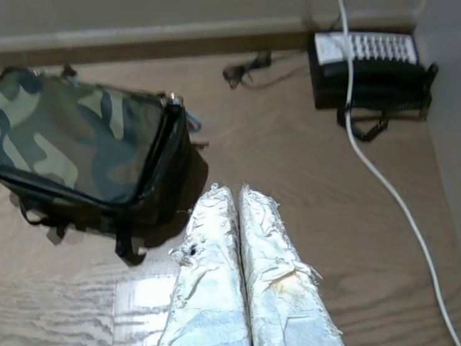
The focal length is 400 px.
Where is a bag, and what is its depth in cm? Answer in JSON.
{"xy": [82, 143], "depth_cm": 61.9}
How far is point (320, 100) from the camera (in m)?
0.797
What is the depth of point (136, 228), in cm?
74.2
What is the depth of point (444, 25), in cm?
70.3
